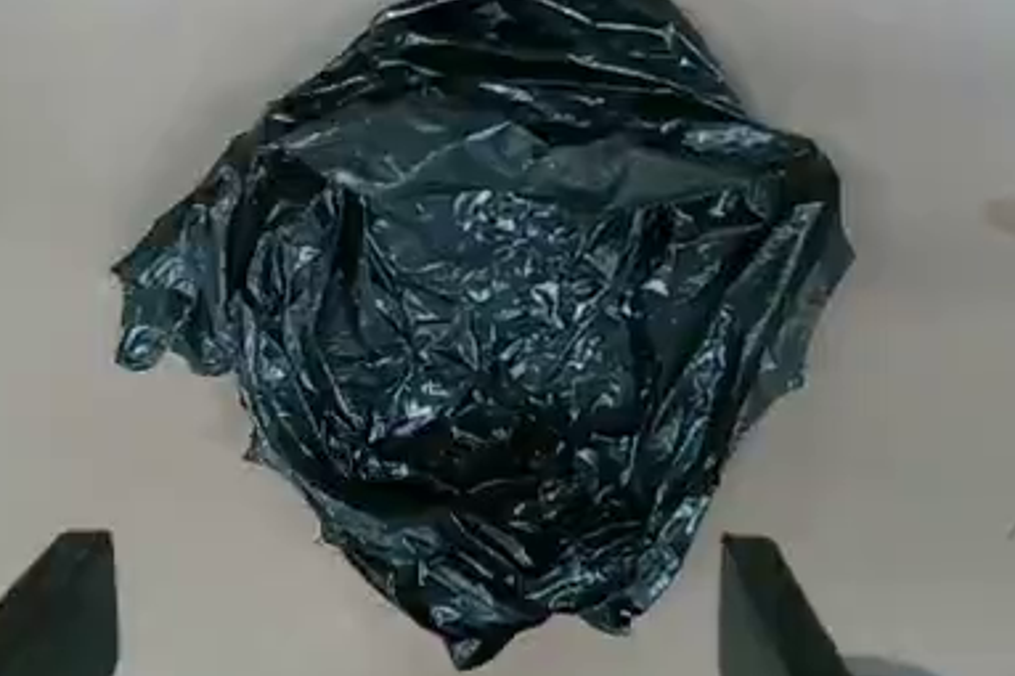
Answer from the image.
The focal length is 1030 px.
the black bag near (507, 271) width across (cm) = 33
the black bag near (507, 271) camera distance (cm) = 60
